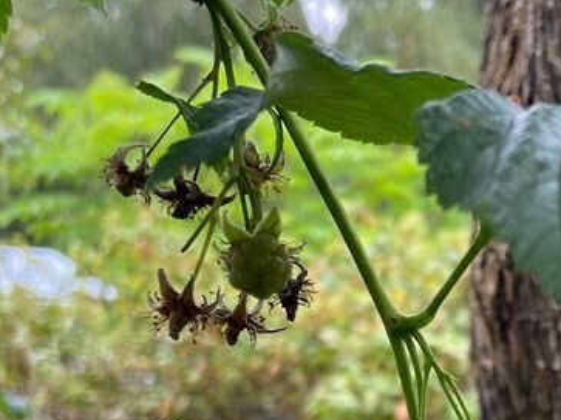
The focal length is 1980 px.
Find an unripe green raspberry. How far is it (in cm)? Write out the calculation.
Location: (257, 258)
Edge pixels: (257, 227), (263, 298)
Size in the image = √((263 − 257)² + (298 − 227)²) = 71 px
Actual size ≈ 1.1 cm
Depth = focal length × actual size / size in the image = 1980 × 1.1 / 71 = 30.7 cm
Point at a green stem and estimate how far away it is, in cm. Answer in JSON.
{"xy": [292, 127], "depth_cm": 28.7}
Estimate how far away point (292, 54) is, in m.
0.27
